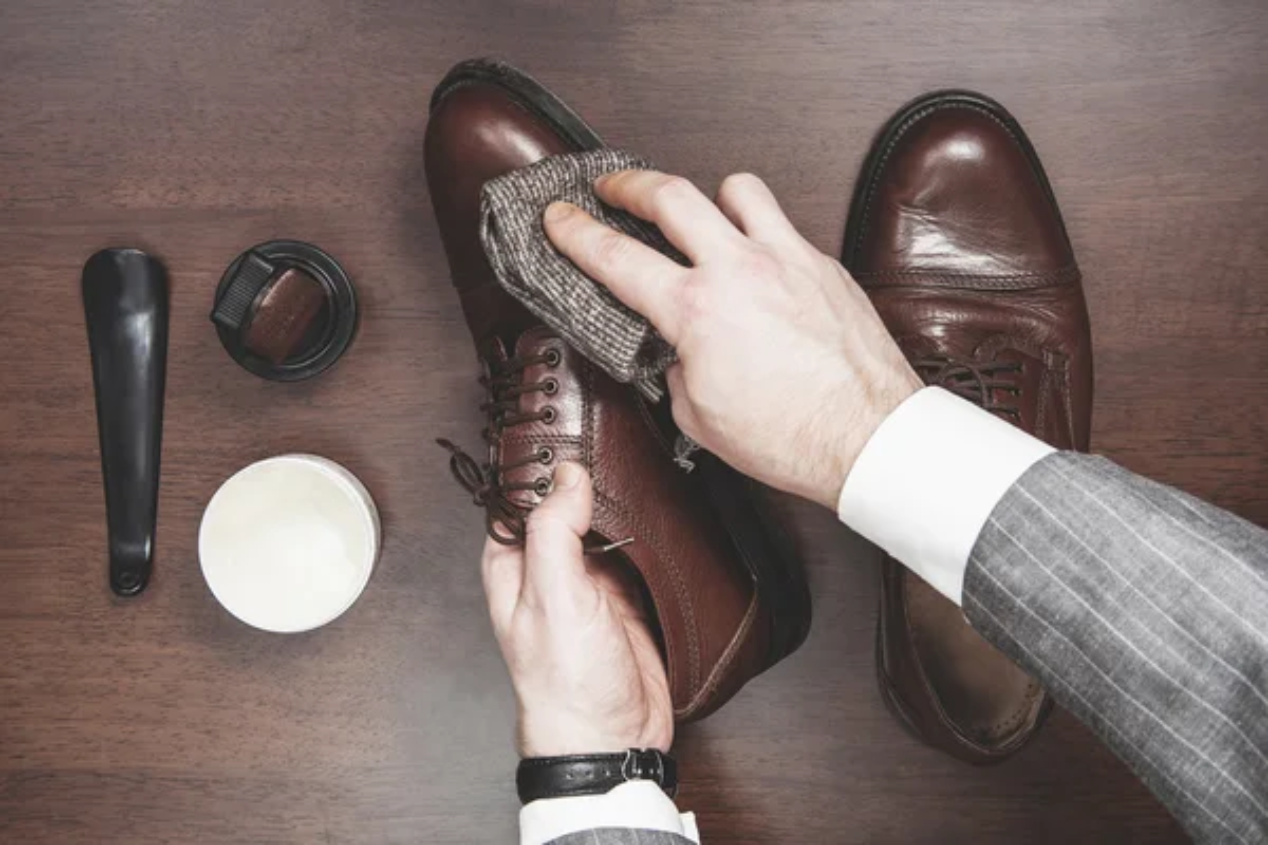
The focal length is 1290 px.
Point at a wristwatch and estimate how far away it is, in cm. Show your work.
Location: (594, 774)
Edge pixels: (516, 780), (677, 767)
Size in pixels = √((677 − 516)² + (780 − 767)²) = 162 px
Actual size ≈ 6.7 cm
Depth = focal length × actual size / size in pixels = 1290 × 6.7 / 162 = 53.4 cm
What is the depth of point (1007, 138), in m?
0.650
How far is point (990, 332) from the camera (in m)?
0.657
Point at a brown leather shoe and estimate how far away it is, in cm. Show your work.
Location: (975, 345)
Edge pixels: (968, 98), (968, 757)
Size in pixels = 757 − 98 = 659 px
Actual size ≈ 33.3 cm
Depth = focal length × actual size / size in pixels = 1290 × 33.3 / 659 = 65.2 cm
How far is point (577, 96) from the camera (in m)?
0.659
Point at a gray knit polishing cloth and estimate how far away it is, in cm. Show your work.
Location: (561, 275)
Edge pixels: (520, 170), (651, 400)
Size in pixels = √((651 − 520)² + (400 − 170)²) = 265 px
Actual size ≈ 10.9 cm
Depth = focal length × actual size / size in pixels = 1290 × 10.9 / 265 = 53.1 cm
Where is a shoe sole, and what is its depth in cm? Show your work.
Location: (717, 474)
Edge pixels: (497, 60), (806, 634)
Size in pixels = √((806 − 497)² + (634 − 60)²) = 652 px
Actual size ≈ 32.0 cm
Depth = focal length × actual size / size in pixels = 1290 × 32.0 / 652 = 63.3 cm
